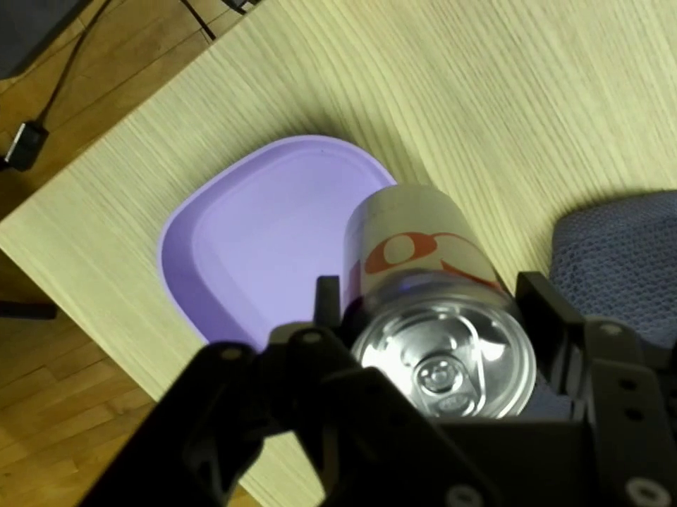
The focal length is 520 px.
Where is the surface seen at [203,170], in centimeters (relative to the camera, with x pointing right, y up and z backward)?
(-9.6, 5.9, -36.6)

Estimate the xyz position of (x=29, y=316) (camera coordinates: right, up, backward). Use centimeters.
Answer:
(-79.0, -16.2, -131.7)

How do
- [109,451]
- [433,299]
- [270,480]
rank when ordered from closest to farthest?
1. [433,299]
2. [270,480]
3. [109,451]

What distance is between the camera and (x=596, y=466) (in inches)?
3.04

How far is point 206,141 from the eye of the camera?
14.03 inches

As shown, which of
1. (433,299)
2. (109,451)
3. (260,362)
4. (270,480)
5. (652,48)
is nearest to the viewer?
(260,362)

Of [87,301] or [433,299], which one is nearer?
[433,299]

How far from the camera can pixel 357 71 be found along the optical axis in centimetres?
32.8

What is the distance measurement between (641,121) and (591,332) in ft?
0.83

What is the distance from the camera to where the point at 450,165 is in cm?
34.6

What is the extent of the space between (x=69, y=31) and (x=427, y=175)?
39.97 inches

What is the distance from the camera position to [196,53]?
1.05m

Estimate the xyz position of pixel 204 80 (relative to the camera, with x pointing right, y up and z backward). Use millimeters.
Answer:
(-88, 114, -339)

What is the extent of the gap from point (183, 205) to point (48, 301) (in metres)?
1.21

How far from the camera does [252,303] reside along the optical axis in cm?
40.1

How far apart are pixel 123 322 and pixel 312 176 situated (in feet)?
0.68

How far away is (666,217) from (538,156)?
0.09 m

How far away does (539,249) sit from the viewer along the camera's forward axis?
0.36 meters

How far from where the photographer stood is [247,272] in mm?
390

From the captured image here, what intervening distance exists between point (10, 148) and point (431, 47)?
3.738ft

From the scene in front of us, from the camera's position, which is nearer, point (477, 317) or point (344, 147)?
point (477, 317)

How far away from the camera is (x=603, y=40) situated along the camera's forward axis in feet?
1.00

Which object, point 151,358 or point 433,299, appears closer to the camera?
point 433,299
